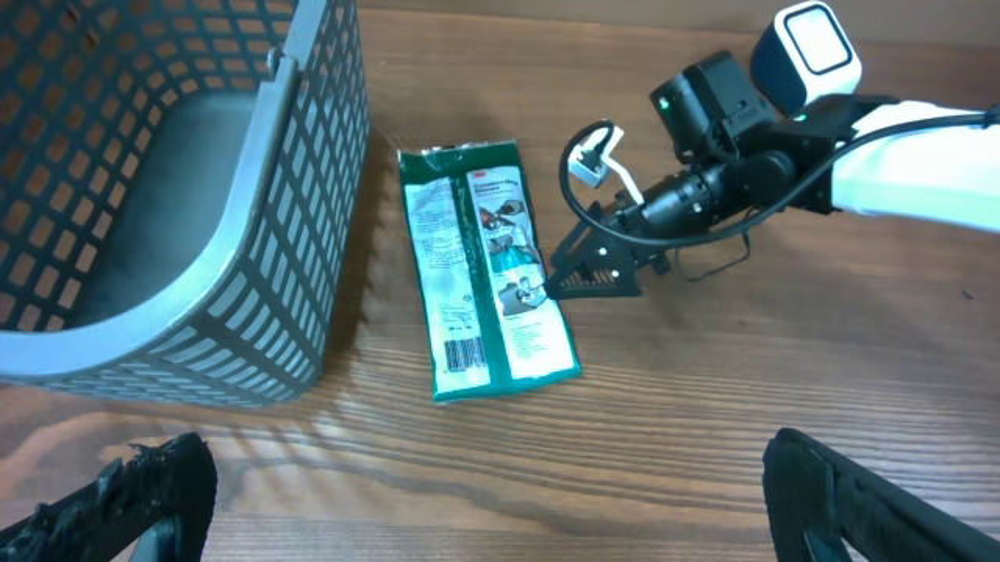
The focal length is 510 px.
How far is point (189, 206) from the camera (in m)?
0.537
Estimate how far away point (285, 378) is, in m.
0.385
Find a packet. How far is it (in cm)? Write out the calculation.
Position in the image: (497, 330)
Edges: (420, 278), (542, 260)
Span in pixels = √((542 − 420)² + (278 − 260)²) = 123 px
True span ≈ 12.3 cm
Distance from the camera = focal length × true span / span in pixels = 510 × 12.3 / 123 = 51.0 cm
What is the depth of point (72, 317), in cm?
46.0
